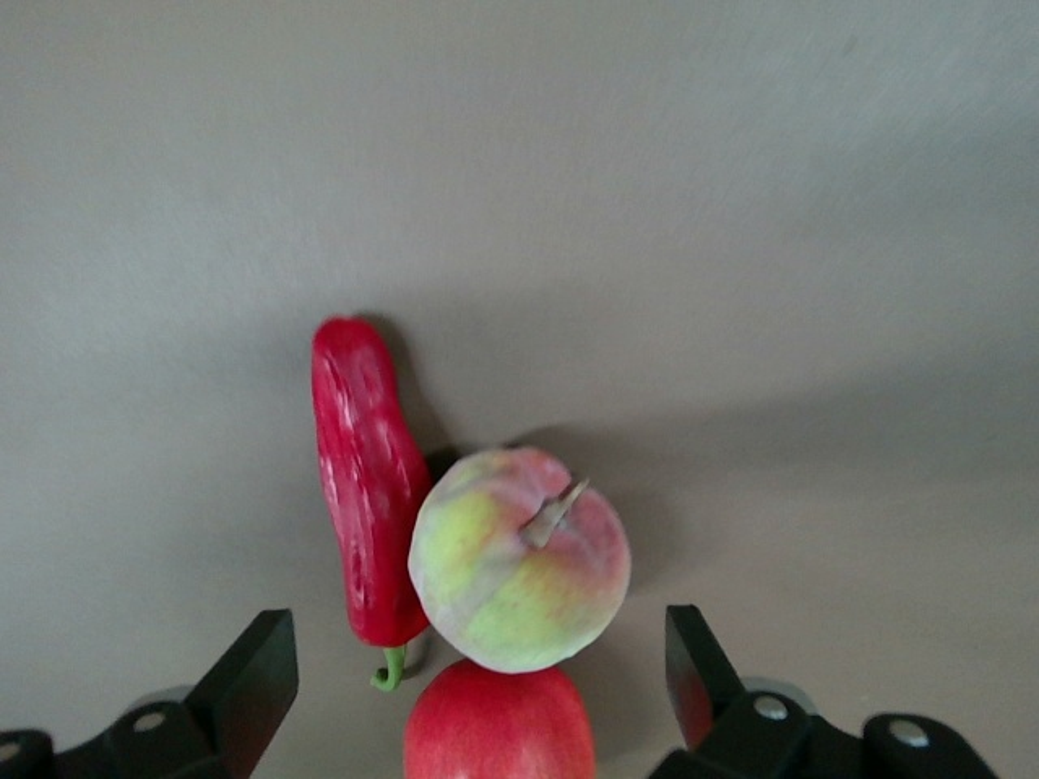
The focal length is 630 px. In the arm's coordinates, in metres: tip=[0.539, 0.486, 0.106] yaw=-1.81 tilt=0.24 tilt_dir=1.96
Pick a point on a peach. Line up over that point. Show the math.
Peach: pixel (521, 555)
Spot straight below the gripper: (519, 531)
Error right in the image: about 0.002 m
Error up in the image: about -0.008 m
Image right, in the arm's axes = (cos(yaw), sin(yaw)) = (cos(-1.81), sin(-1.81)) = (-0.237, -0.972)
Image up, in the arm's axes = (-sin(yaw), cos(yaw)) = (0.972, -0.237)
Move = error right * image right + error up * image up = 0.002 * (-0.237, -0.972) + (-0.008) * (0.972, -0.237) = (-0.008, 0.000) m
Goal = tip + move = (0.539, 0.486) + (-0.008, 0.000) = (0.531, 0.486) m
Length of the move = sqrt((-0.008)^2 + 0.000^2) = 0.008 m
Already lined up (within 0.02 m)? 0.008 < 0.02, so yes
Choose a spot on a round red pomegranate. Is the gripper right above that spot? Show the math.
Round red pomegranate: pixel (481, 723)
Spot straight below the gripper: (519, 531)
Error right in the image: about -0.016 m
Error up in the image: about -0.084 m
Image right, in the arm's axes = (cos(yaw), sin(yaw)) = (cos(-1.81), sin(-1.81)) = (-0.237, -0.972)
Image up, in the arm's axes = (-sin(yaw), cos(yaw)) = (0.972, -0.237)
Move = error right * image right + error up * image up = -0.016 * (-0.237, -0.972) + (-0.084) * (0.972, -0.237) = (-0.078, 0.035) m
Goal = tip + move = (0.539, 0.486) + (-0.078, 0.035) = (0.461, 0.521) m
Length of the move = sqrt((-0.078)^2 + 0.035^2) = 0.085 m
Lined up (within 0.02 m)? 0.085 >= 0.02, so no
